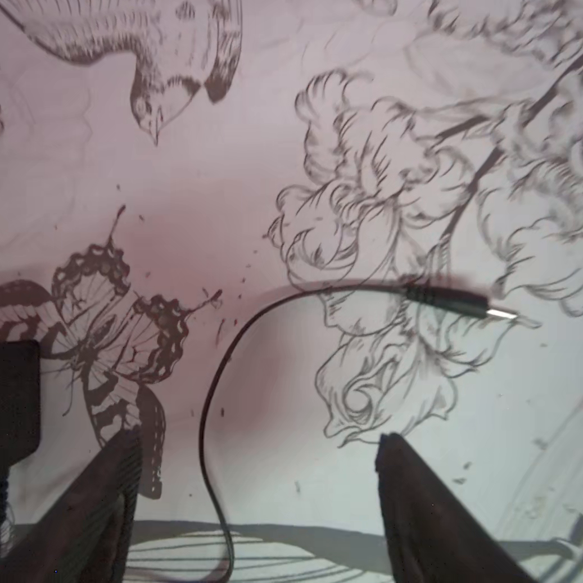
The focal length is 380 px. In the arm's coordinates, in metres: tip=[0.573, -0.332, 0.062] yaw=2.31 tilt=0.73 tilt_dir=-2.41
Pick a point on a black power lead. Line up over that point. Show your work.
Black power lead: at (452, 300)
Spot straight below the gripper: (253, 428)
Error right in the image ≈ 0.073 m
Error up in the image ≈ 0.039 m
Image right, in the arm's axes = (cos(yaw), sin(yaw)) = (cos(2.31), sin(2.31)) = (-0.674, 0.739)
Image up, in the arm's axes = (-sin(yaw), cos(yaw)) = (-0.739, -0.674)
Move = error right * image right + error up * image up = 0.073 * (-0.674, 0.739) + 0.039 * (-0.739, -0.674) = (-0.078, 0.028) m
New position = tip + move = (0.573, -0.332) + (-0.078, 0.028) = (0.495, -0.304) m
Distance to move = sqrt((-0.078)^2 + 0.028^2) = 0.083 m
Lined up already (within 0.02 m)? 0.083 >= 0.02, so no
